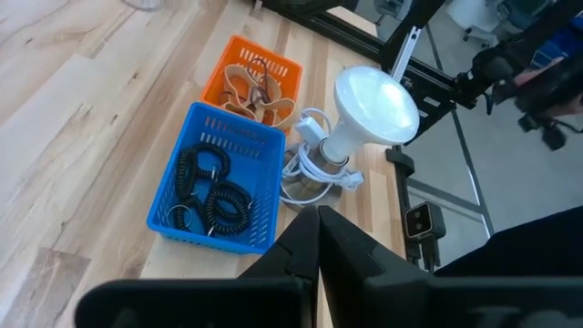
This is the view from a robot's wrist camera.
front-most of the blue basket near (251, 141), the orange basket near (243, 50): blue basket
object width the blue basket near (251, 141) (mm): 113
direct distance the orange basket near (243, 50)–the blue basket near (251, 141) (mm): 162
